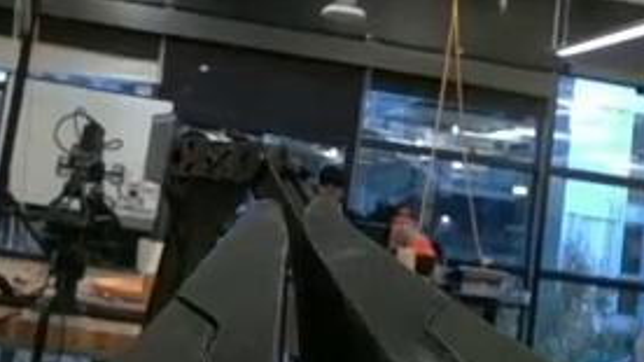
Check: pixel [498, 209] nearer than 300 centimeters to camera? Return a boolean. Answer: false
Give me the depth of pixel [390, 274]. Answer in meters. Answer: The camera is 0.083 meters from pixel [390, 274].
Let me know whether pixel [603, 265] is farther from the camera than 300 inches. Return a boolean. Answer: false
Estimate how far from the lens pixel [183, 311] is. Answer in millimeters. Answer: About 72 millimeters from the camera.
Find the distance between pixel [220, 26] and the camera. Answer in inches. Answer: Its depth is about 194.9 inches.
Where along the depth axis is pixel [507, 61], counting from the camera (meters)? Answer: I'd say 5.272 meters.
